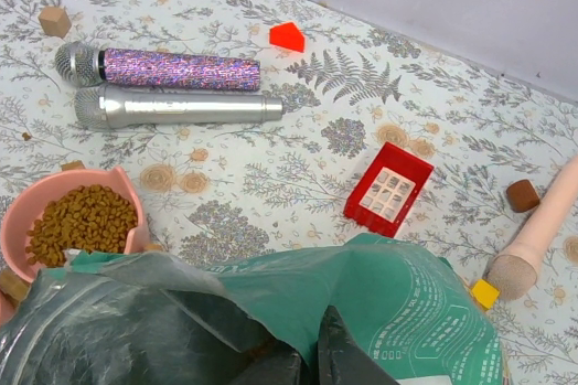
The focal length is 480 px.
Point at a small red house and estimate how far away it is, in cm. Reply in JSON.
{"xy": [286, 38], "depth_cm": 63.7}
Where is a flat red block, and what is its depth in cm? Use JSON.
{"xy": [387, 189], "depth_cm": 56.5}
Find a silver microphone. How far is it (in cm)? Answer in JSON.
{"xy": [179, 108], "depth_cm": 55.0}
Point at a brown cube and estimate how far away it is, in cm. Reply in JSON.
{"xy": [523, 193], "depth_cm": 55.9}
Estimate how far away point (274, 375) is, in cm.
9.0
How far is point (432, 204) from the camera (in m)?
0.57
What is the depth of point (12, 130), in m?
0.55
